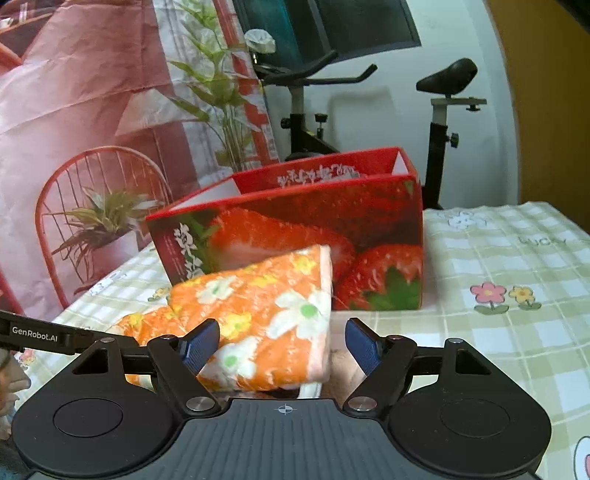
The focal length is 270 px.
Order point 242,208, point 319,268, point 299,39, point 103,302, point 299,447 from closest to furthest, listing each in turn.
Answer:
point 299,447 < point 319,268 < point 242,208 < point 103,302 < point 299,39

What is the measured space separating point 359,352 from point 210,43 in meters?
1.087

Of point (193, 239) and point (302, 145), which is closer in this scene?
point (193, 239)

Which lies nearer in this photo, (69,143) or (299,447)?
(299,447)

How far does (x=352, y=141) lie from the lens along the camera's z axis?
1.248 m

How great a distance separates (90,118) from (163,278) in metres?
0.501

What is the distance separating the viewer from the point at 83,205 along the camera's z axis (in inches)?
22.01

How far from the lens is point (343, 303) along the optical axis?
0.870 ft

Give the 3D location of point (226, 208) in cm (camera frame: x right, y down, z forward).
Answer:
(-5.4, -4.8, 26.0)

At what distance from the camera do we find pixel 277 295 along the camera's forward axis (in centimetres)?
16.5

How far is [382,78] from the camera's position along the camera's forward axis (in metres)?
1.001

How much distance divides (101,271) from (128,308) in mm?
327

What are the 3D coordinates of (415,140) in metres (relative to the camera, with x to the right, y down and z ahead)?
(0.602, -0.529, 1.058)

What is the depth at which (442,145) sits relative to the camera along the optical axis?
77.0cm

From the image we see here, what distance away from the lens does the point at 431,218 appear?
1.387ft

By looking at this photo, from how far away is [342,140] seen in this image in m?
1.278

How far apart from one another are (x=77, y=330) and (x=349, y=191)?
0.229m

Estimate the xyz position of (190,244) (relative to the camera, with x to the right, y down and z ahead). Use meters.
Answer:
(-0.105, -0.015, 0.302)

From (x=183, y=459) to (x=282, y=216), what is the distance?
21.8cm

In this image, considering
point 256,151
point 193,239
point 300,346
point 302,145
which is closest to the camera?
point 300,346

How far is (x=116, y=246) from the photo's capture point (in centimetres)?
64.6

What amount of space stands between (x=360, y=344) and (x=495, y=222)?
412 millimetres

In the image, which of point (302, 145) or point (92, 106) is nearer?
point (92, 106)
